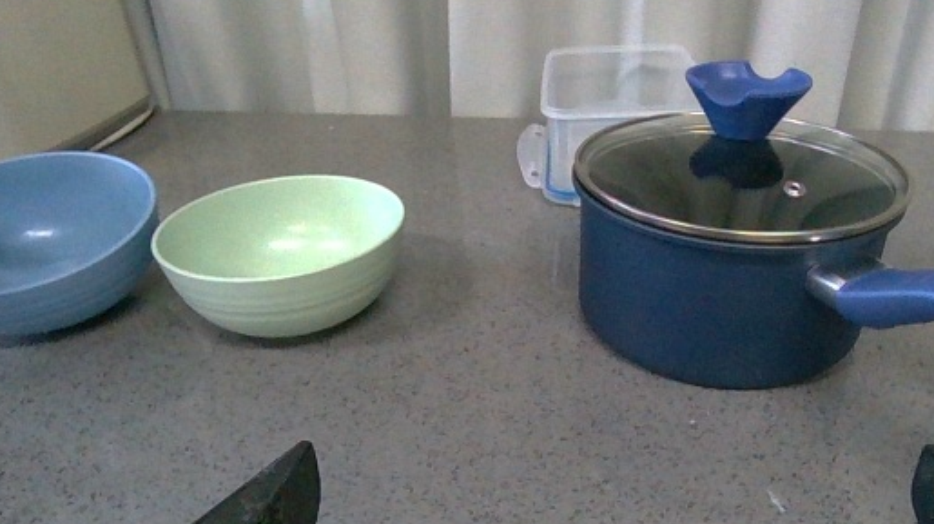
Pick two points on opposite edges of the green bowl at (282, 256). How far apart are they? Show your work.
Actual span: about 12.5 cm
Opposite edges: (155, 256), (396, 256)
Span in pixels = 396 - 155 = 241 px
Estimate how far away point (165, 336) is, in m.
0.406
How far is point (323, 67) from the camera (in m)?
0.737
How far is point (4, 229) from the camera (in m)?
0.456
